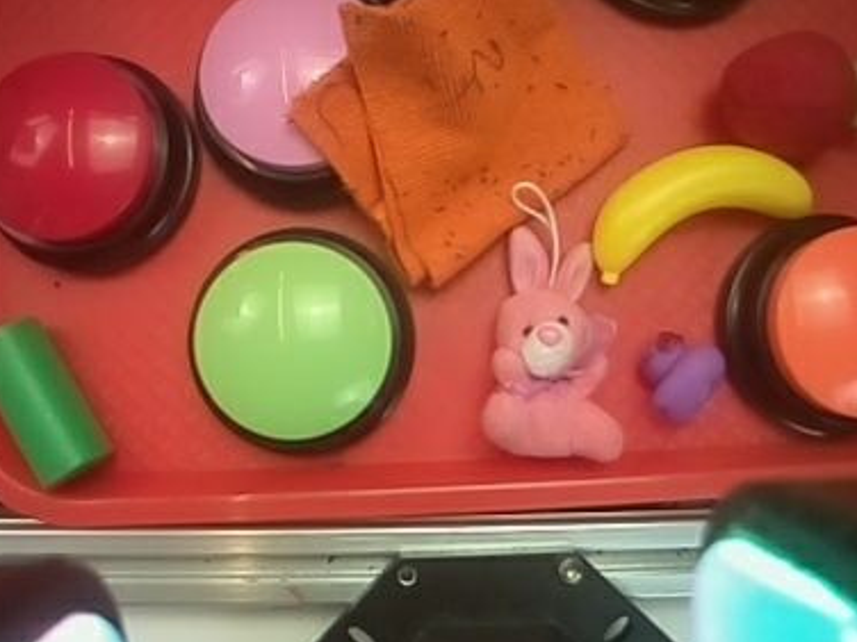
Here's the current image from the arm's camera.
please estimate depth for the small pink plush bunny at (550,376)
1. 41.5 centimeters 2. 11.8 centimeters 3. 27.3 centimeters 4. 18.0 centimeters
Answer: 3
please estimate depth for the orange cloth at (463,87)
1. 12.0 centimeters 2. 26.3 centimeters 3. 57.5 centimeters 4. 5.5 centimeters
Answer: 2
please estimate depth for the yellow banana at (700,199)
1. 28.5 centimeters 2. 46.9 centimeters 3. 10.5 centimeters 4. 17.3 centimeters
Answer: 1
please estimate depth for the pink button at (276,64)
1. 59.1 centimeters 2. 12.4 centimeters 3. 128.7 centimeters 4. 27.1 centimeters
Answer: 4
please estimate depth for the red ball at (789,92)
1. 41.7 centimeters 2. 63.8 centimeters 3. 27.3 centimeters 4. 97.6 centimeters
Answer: 3
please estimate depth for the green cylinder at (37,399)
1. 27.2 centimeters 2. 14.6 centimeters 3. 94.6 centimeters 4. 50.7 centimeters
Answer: 1
